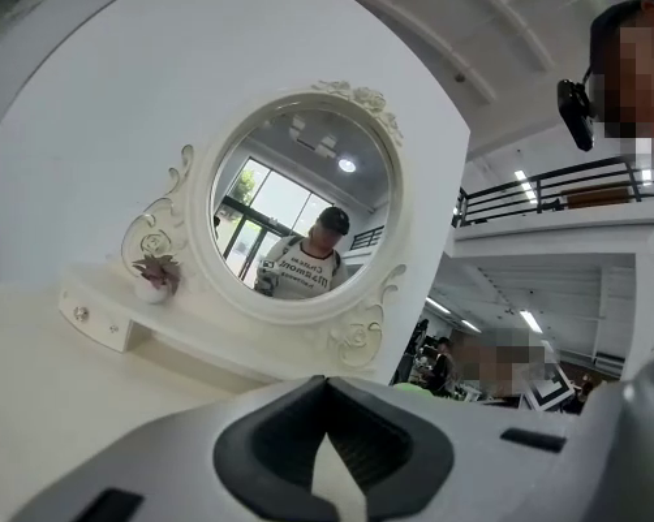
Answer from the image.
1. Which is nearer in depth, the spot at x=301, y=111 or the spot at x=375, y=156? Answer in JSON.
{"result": "spot at x=301, y=111"}
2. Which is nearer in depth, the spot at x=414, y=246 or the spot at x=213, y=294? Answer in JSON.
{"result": "spot at x=213, y=294"}
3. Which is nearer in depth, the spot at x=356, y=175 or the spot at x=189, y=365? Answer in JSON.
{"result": "spot at x=189, y=365"}
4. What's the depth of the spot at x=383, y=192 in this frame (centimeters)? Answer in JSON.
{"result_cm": 55}
